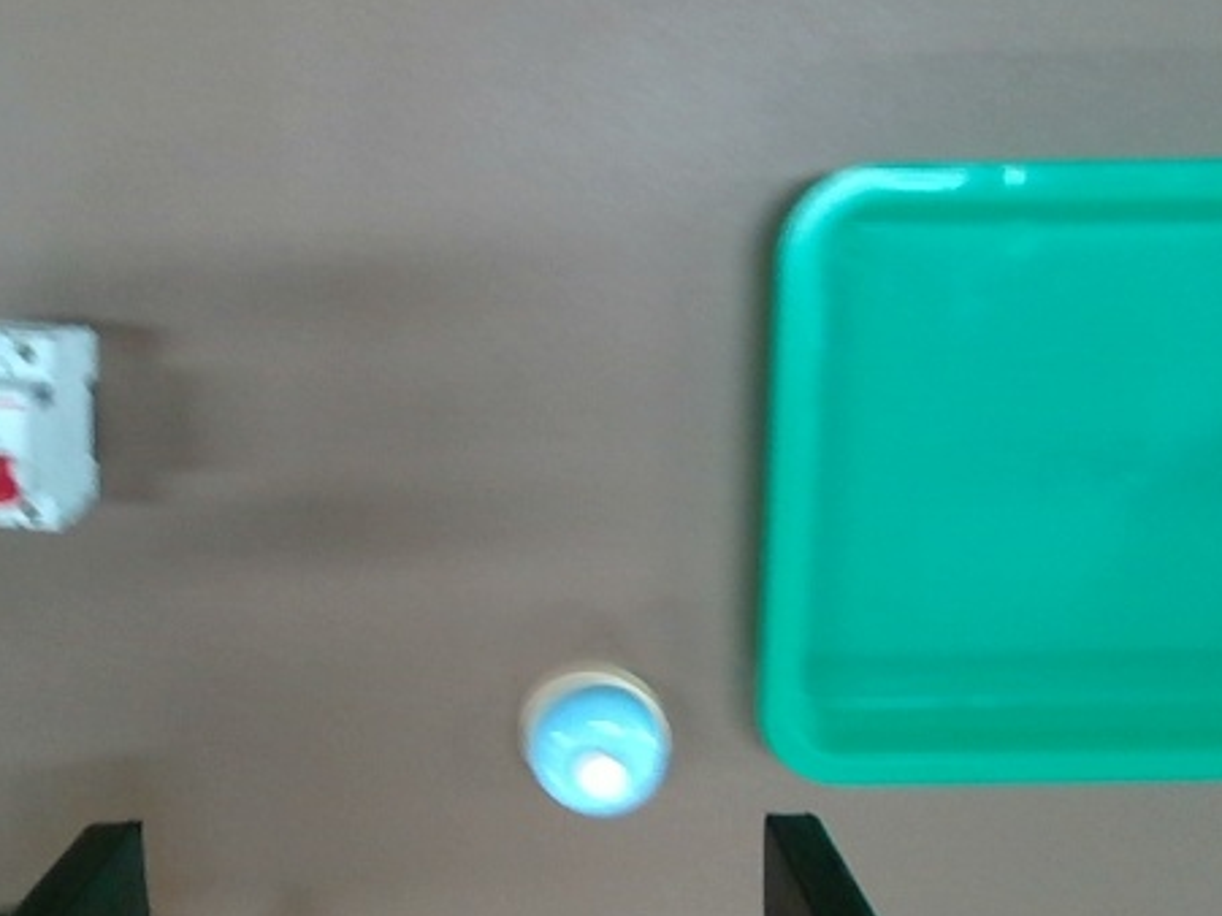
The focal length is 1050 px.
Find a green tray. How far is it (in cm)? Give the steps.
Location: (1074, 510)
Edge pixels: (1071, 163), (1071, 779)
Apparent size = 779 - 163 = 616 px
True size: about 26.4 cm
Depth = focal length * true size / apparent size = 1050 * 26.4 / 616 = 45.0 cm
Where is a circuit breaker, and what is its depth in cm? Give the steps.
Location: (14, 415)
Edge pixels: (9, 323), (13, 526)
Apparent size = sqrt((13 - 9)^2 + (526 - 323)^2) = 203 px
True size: about 7.8 cm
Depth = focal length * true size / apparent size = 1050 * 7.8 / 203 = 40.3 cm
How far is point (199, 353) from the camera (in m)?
0.442
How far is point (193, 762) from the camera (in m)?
0.490
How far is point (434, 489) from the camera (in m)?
0.457
